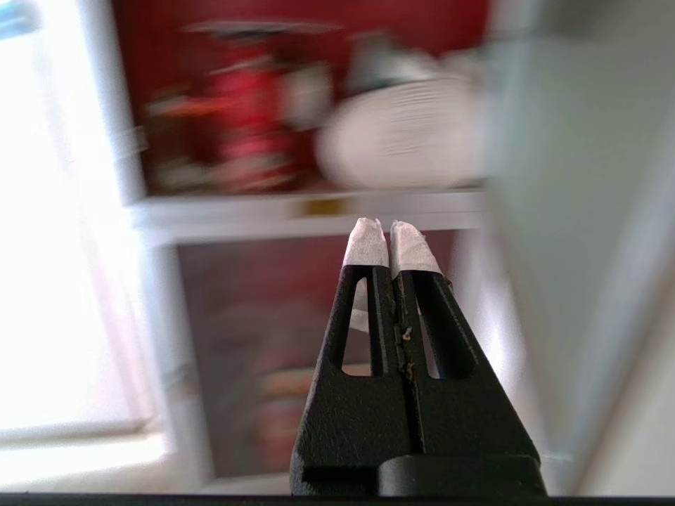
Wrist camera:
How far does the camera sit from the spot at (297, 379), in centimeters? Approximately 100.2 cm.
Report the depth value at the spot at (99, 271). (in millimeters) Approximately 1060 mm.
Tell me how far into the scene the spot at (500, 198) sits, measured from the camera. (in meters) Looks like 0.763 m.
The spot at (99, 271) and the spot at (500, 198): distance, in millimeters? ~884 mm
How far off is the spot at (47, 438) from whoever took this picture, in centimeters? Somewhere near 127.6 cm.
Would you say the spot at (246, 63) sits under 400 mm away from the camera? Nope.
